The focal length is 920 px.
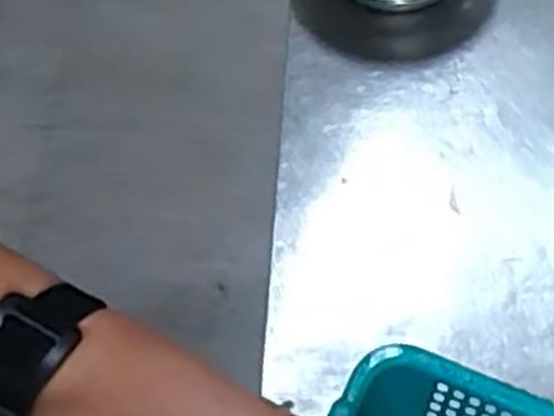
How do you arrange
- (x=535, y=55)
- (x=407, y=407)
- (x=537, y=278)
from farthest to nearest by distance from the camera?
(x=535, y=55), (x=537, y=278), (x=407, y=407)

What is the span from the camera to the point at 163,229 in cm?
159.8

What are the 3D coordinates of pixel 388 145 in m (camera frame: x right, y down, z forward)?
(0.086, -0.048, 0.703)

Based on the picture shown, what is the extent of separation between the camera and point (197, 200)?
1.603m

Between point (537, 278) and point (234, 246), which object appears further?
point (234, 246)

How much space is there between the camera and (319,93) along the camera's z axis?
73.1cm

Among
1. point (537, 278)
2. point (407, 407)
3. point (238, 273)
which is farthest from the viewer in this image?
point (238, 273)

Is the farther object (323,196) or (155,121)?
(155,121)

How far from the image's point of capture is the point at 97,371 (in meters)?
0.396

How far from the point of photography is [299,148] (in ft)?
2.314

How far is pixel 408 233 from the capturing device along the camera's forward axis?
675 millimetres

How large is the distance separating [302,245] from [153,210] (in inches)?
38.03

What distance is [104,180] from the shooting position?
1638 mm

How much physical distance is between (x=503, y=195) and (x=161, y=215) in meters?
0.994

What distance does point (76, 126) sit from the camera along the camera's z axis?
1.691 m

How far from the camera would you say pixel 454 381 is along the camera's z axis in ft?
1.748

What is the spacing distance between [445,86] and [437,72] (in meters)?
0.013

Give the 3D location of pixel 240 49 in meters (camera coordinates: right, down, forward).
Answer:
(-0.064, -0.290, 1.697)

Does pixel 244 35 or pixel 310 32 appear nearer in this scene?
pixel 310 32

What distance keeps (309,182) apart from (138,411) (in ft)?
1.067

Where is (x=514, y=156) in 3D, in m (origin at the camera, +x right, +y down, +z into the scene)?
(0.181, -0.039, 0.690)

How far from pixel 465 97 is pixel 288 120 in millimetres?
140

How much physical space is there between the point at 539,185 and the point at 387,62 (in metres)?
0.161
